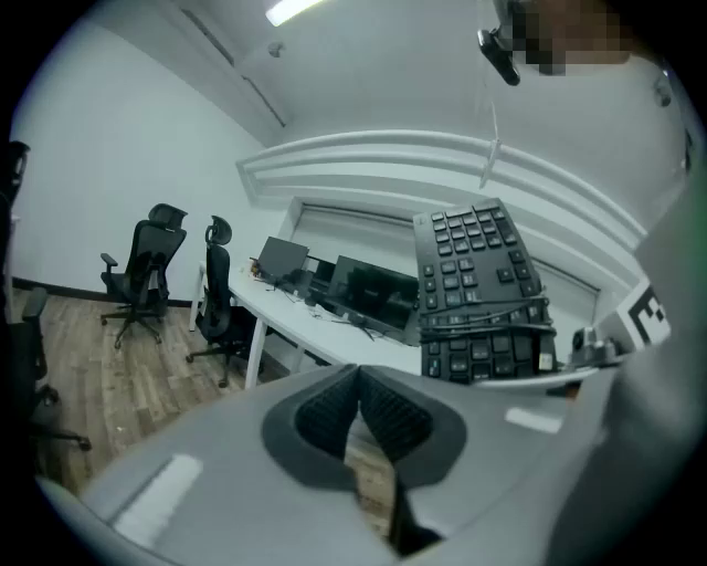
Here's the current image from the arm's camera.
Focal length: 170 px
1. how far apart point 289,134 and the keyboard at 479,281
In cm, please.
Roughly 307.2 cm.
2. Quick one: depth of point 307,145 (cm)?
116.0 cm or so.
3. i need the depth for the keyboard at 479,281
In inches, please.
6.1 in or so.
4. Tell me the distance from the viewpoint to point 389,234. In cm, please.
That's 158.0 cm.
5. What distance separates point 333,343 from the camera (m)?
Estimated at 0.776 m.
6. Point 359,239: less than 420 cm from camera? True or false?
true
